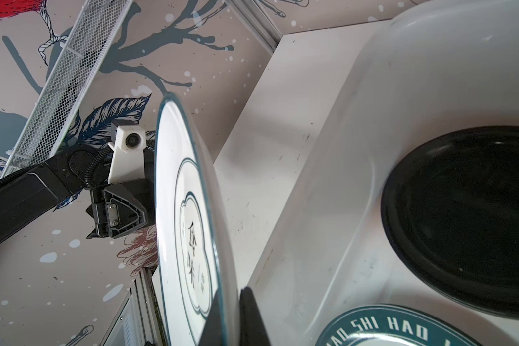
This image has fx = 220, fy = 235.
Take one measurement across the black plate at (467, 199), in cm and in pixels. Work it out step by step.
Actual size ≈ 14.7 cm
Edges: (466, 129), (466, 305)
Size in pixels = 305 - 129 = 176 px
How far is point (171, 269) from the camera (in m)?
0.190
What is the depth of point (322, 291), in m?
0.251
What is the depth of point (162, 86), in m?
0.543
